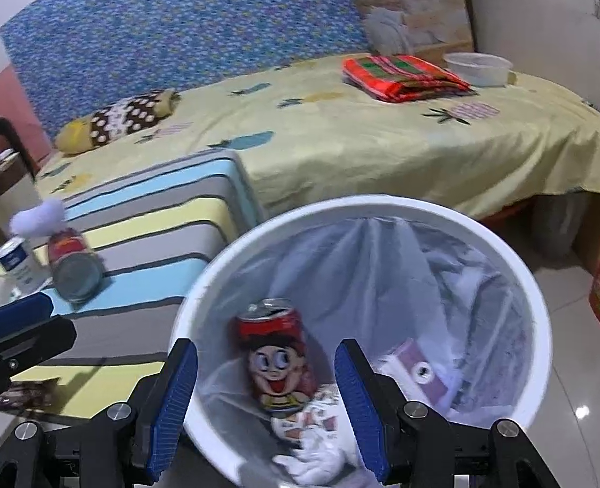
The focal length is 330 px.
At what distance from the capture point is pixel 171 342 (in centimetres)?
19.9

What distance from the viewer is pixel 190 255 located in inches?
10.92

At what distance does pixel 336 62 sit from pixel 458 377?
130.3 cm

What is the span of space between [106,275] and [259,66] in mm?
1325

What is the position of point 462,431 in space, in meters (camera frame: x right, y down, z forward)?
(0.045, 0.048, 0.069)

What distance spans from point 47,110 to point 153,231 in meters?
1.568

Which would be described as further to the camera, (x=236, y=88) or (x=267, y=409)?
(x=236, y=88)

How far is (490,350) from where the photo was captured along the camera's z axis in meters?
0.213

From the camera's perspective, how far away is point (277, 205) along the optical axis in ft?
1.944

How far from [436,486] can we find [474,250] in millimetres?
215

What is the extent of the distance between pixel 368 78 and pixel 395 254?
0.688 m

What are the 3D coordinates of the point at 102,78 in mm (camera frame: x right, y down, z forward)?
(-890, -801, 1199)

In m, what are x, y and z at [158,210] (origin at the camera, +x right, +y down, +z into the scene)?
(-0.164, -0.041, 0.360)

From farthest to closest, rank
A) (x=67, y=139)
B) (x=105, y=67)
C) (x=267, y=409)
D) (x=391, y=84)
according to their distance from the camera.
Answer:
(x=105, y=67) → (x=67, y=139) → (x=391, y=84) → (x=267, y=409)

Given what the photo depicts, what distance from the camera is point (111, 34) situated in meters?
1.082

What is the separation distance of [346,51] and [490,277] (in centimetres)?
141.8

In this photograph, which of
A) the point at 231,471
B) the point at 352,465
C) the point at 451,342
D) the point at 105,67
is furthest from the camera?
the point at 105,67

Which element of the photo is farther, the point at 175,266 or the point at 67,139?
the point at 67,139

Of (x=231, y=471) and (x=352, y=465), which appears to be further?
(x=352, y=465)

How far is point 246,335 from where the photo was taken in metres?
0.248

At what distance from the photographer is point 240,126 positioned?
0.779 meters

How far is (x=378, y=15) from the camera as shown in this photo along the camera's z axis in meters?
1.012

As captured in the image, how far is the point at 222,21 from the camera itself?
1160 mm
